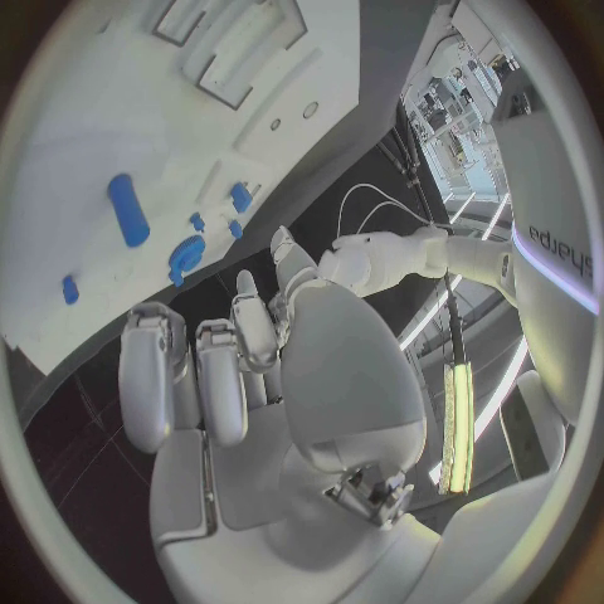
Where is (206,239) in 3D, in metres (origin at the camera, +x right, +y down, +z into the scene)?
(-0.153, -0.084, 0.257)

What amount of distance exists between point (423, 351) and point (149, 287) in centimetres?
375.4

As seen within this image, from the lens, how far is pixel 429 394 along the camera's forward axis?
187.8 cm

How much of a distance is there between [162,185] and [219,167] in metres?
0.061

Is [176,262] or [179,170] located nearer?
[179,170]

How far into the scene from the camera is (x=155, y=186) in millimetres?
96

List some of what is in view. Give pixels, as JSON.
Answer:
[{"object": "blue cylinder", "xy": [127, 209]}, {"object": "board", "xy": [76, 140]}]

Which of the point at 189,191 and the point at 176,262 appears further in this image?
the point at 176,262

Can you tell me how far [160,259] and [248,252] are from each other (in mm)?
426

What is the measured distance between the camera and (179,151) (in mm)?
91

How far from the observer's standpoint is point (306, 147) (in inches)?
9.17

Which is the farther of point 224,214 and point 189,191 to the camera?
point 224,214

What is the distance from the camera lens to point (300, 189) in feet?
1.362

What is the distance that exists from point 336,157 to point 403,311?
43.69 inches

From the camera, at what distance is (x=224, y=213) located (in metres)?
0.236

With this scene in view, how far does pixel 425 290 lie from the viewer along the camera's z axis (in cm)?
111.1

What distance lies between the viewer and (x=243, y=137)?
13.1cm

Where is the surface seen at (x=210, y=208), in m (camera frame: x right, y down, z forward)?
(-0.114, -0.099, 0.195)
